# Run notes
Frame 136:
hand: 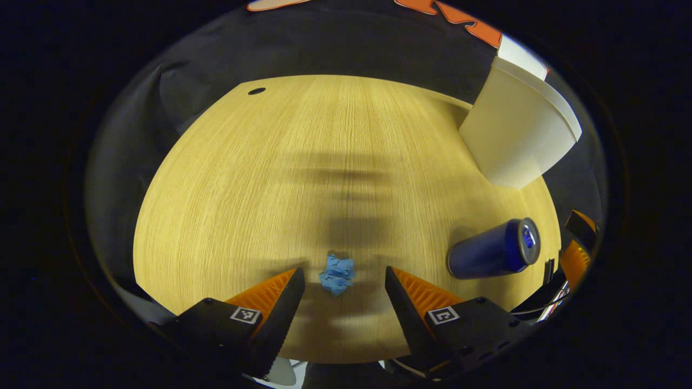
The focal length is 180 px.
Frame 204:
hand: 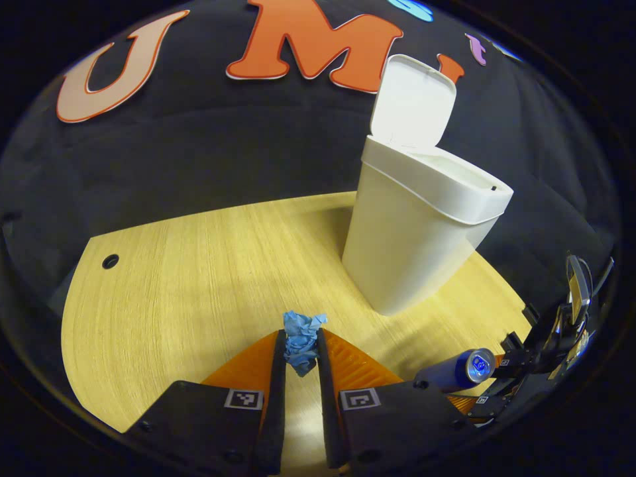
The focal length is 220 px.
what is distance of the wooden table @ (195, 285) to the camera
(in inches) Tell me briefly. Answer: About 11.1 inches from the camera.
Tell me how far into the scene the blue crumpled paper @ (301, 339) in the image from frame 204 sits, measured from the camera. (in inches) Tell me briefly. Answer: Approximately 4.7 inches.
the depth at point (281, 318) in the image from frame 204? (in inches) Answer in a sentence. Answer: I'd estimate 10.4 inches.
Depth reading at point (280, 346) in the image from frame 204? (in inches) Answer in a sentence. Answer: Point (280, 346) in the image from frame 204 sits about 4.2 inches away.
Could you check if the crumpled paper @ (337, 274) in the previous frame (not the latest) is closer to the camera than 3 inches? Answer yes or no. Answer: no
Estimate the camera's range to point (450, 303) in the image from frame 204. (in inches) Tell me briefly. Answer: Around 12.5 inches.
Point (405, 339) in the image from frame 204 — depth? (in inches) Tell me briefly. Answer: 10.1 inches.
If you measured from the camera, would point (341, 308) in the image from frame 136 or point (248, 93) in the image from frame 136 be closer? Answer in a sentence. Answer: That's point (341, 308) in the image from frame 136.
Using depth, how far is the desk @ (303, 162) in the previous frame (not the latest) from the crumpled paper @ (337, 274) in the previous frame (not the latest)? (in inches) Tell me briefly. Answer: Around 7.0 inches.
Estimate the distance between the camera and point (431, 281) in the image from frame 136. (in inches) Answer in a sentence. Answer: It's about 6.8 inches away.
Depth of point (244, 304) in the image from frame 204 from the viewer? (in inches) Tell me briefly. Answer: Close to 10.7 inches.
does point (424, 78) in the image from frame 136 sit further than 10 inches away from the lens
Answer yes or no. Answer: yes
